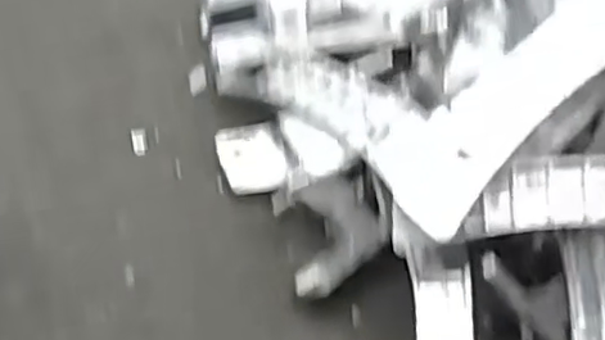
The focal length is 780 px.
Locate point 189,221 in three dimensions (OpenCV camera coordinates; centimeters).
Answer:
(-6.1, 2.7, 41.8)

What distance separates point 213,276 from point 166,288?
0.026 meters

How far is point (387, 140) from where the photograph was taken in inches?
14.39

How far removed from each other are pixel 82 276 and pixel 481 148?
200mm

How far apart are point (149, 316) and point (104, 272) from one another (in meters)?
0.033

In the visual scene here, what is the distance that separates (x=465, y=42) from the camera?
0.385 metres

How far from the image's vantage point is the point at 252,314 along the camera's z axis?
40.4cm

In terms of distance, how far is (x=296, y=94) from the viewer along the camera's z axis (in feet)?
1.360

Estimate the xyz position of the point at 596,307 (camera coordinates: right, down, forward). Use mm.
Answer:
(119, 59, 357)

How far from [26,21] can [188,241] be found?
167 mm

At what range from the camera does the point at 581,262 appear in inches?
14.60

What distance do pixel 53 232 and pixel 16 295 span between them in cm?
4.0

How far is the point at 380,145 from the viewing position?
0.367 meters

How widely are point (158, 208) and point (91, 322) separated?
73 mm

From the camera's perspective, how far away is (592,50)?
13.82 inches

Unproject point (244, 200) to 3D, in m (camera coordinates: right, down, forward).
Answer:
(-0.032, 0.017, 0.429)

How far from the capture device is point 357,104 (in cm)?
38.2

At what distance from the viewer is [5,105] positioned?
424 millimetres
